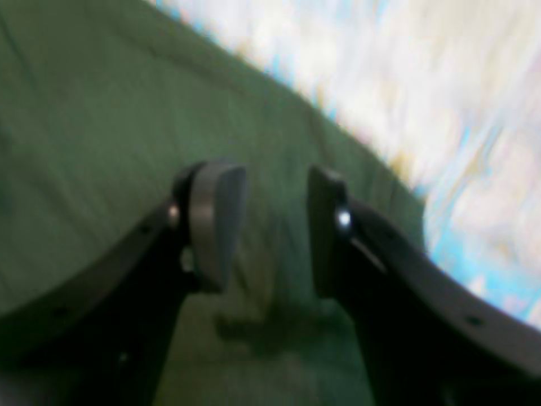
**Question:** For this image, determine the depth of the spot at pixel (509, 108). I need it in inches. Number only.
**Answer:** 7.7

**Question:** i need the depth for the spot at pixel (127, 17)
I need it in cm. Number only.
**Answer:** 21.5

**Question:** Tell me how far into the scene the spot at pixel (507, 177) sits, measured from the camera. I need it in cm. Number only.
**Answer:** 19.1

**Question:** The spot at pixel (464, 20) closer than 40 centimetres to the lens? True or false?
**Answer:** True.

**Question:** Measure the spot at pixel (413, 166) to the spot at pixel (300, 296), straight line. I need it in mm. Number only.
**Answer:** 108

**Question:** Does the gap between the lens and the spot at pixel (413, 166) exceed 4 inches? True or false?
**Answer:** True.

